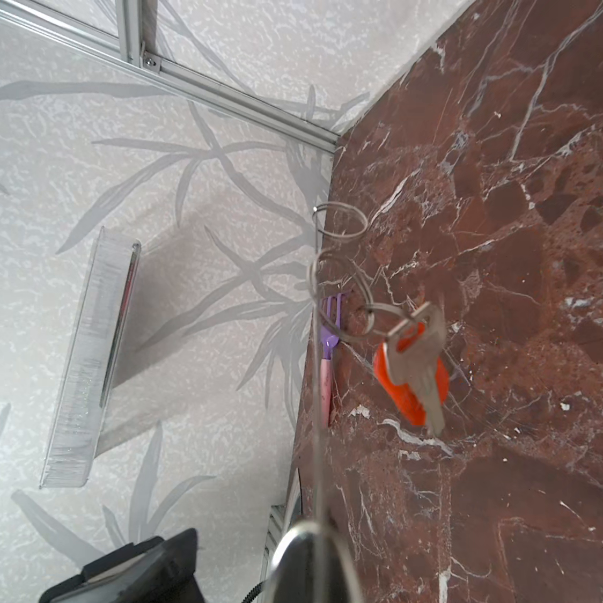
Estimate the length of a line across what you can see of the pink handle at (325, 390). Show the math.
Physical size ~ 10.2 cm
Edges: (325, 359), (325, 426)
Size in the image = 426 - 359 = 67 px
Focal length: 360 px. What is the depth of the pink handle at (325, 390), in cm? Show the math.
Depth = focal length * physical size / size in the image = 360 * 10.2 / 67 = 54.8 cm
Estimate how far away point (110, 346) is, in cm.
59.9
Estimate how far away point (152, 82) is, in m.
0.661
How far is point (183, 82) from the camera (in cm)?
66.2
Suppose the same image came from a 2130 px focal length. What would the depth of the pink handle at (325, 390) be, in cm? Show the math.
Depth = focal length * physical size / size in the image = 2130 * 10.2 / 67 = 324.3 cm
